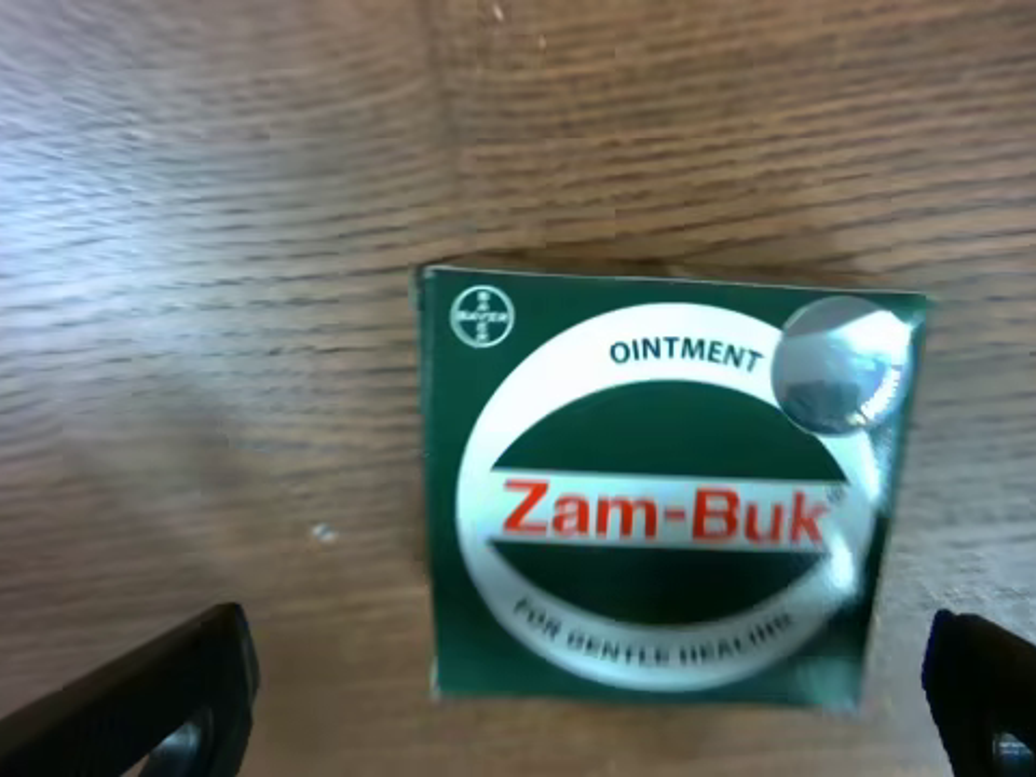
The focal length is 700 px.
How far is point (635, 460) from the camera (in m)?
0.090
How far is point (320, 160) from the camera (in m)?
0.108
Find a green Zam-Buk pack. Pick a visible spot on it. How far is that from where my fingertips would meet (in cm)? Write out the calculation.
Where the fingertips would meet: pixel (607, 643), depth ≈ 9.5 cm
Green Zam-Buk pack: pixel (665, 417), depth ≈ 8.9 cm
Ahead = object depth - fingertip depth = 8.9 - 9.5 = -0.6 cm
Right of the fingertips ≈ 0.7 cm
Down from the fingertips ≈ -3.1 cm
Straight-line distance = sqrt(ahead^2 + right^2 + down^2) = sqrt((-0.6)^2 + 0.7^2 + (-3.1)^2) = 3.2 cm
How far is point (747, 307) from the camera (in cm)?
8.7
